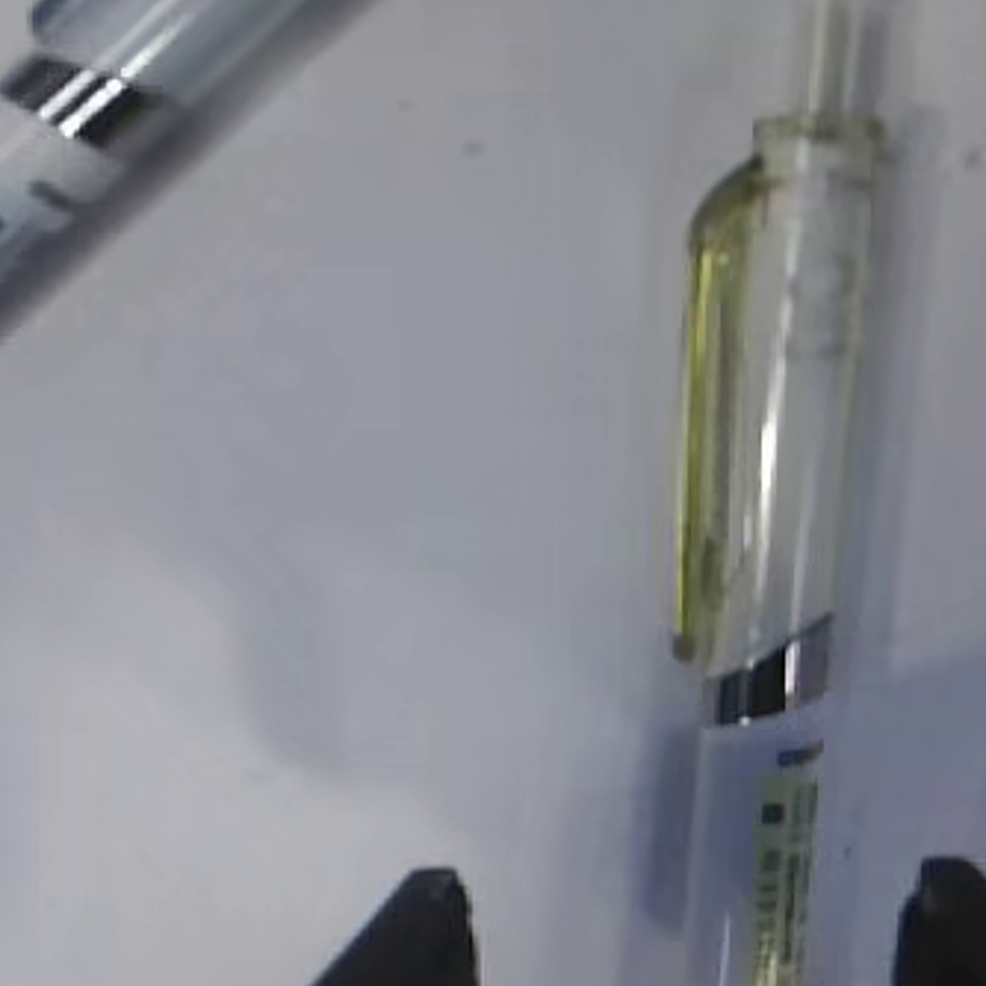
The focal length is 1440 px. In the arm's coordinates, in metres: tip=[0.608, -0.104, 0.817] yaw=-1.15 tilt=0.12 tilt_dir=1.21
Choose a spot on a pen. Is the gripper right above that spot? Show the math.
Pen: pixel (140, 30)
Spot straight below the gripper: (682, 827)
Error right in the image: about -0.044 m
Error up in the image: about 0.068 m
Image right, in the arm's axes = (cos(yaw), sin(yaw)) = (cos(-1.15), sin(-1.15)) = (0.408, -0.913)
Image up, in the arm's axes = (-sin(yaw), cos(yaw)) = (0.913, 0.408)
Move = error right * image right + error up * image up = -0.044 * (0.408, -0.913) + 0.068 * (0.913, 0.408) = (0.044, 0.068) m
New position = tip + move = (0.608, -0.104) + (0.044, 0.068) = (0.652, -0.036) m
Distance to move = sqrt(0.044^2 + 0.068^2) = 0.081 m
Lined up (within 0.02 m)? 0.081 >= 0.02, so no
